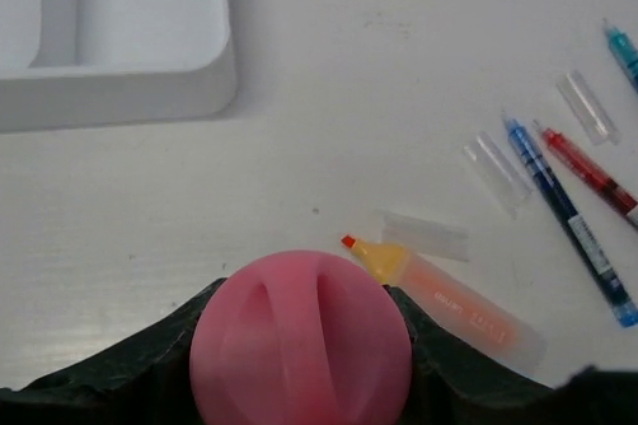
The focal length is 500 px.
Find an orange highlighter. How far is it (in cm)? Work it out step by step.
Pixel: (464, 312)
Endpoints: (345, 237), (539, 361)
Size in the image = sqrt((539 - 345)^2 + (361 - 237)^2) = 230 px
Real size ≈ 10.6 cm
Distance = focal length * real size / size in the image = 500 * 10.6 / 230 = 23.0 cm
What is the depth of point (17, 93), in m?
0.209
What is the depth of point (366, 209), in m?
0.242
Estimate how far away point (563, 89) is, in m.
0.268
